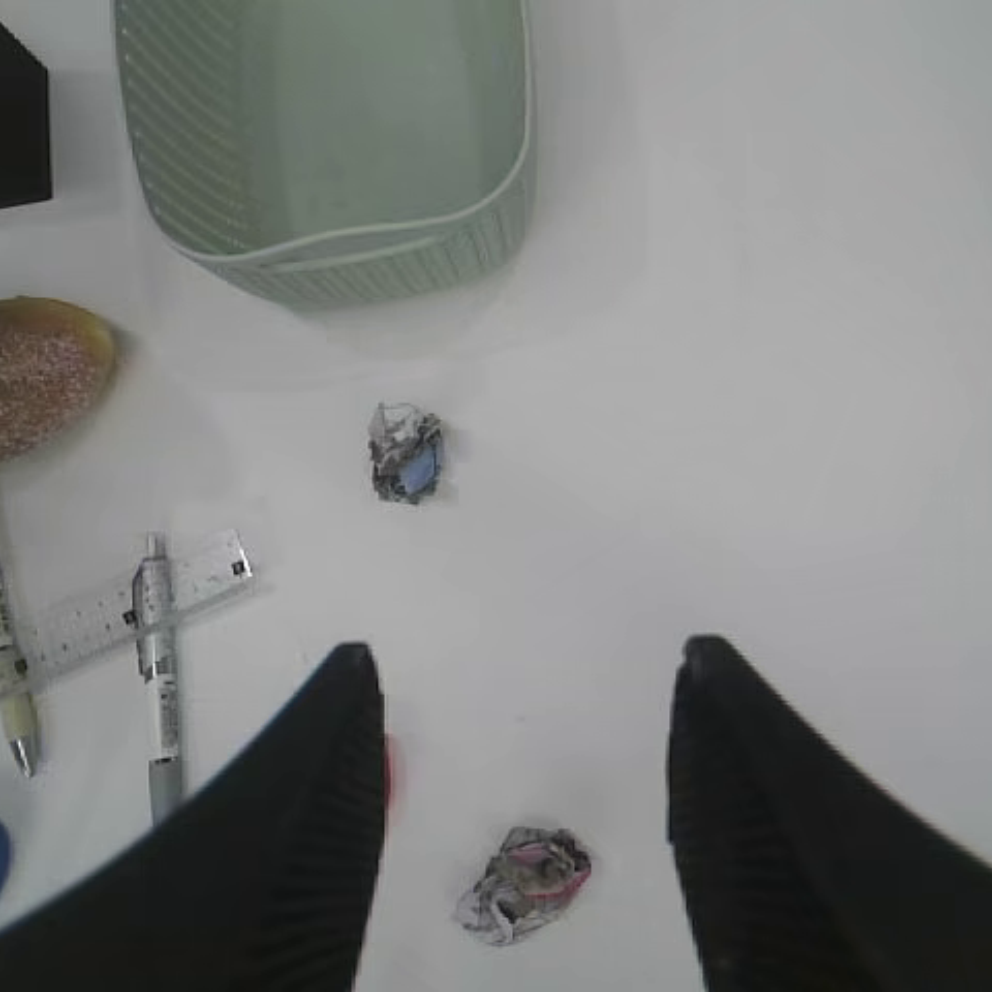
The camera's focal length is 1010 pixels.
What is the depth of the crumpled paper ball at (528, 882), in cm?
37.9
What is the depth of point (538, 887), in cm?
37.3
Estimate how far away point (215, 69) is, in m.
0.468
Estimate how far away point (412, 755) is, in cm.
41.5
